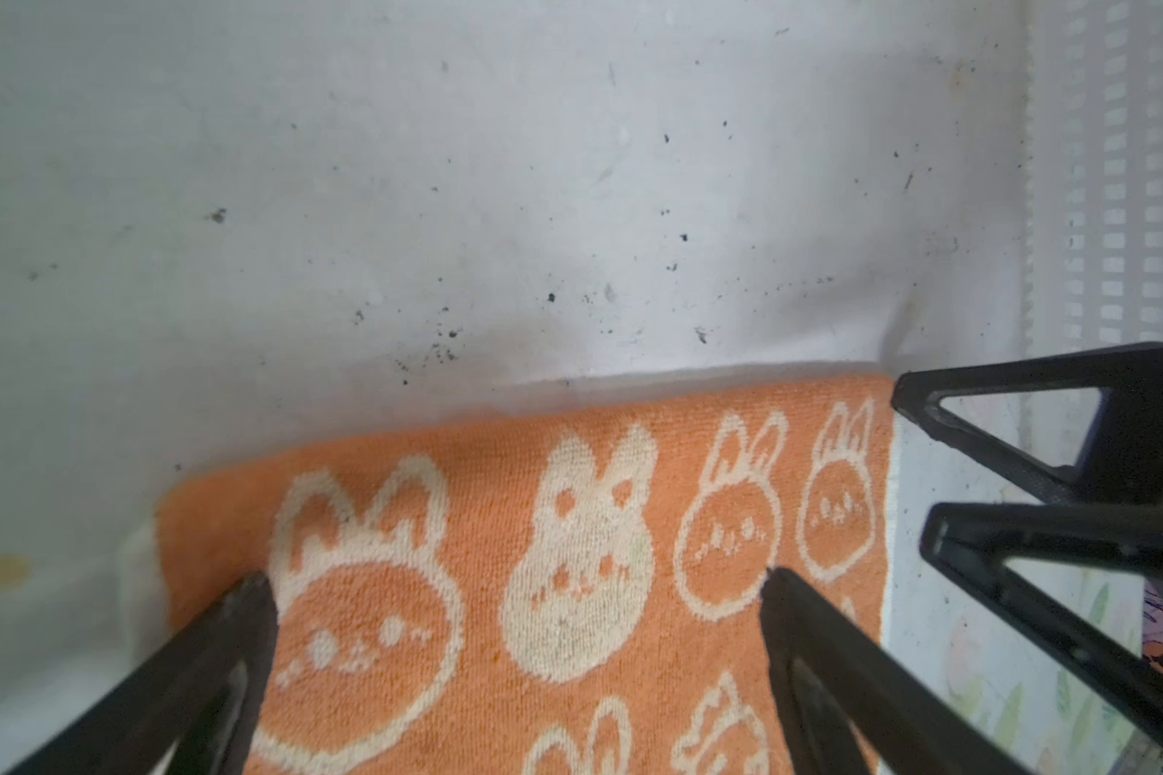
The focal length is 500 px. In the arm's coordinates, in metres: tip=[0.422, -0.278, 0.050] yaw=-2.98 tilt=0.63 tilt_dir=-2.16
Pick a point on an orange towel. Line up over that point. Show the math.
Orange towel: at (517, 573)
Where the gripper would land: (465, 544)
Offset right in the picture ≈ 0.015 m
Offset up in the picture ≈ -0.010 m
Picture right, in the arm's axes = (cos(yaw), sin(yaw)) = (cos(-2.98), sin(-2.98)) = (-0.987, -0.161)
Picture up, in the arm's axes = (-sin(yaw), cos(yaw)) = (0.161, -0.987)
Move = offset right × picture right + offset up × picture up = 0.015 × (-0.987, -0.161) + (-0.010) × (0.161, -0.987) = (-0.016, 0.007) m
Goal = tip + move = (0.422, -0.278) + (-0.016, 0.007) = (0.406, -0.271) m
Length of the move = √((-0.016)² + 0.007²) = 0.017 m
Lined up before the move (within 0.02 m)? 0.017 < 0.02, so yes
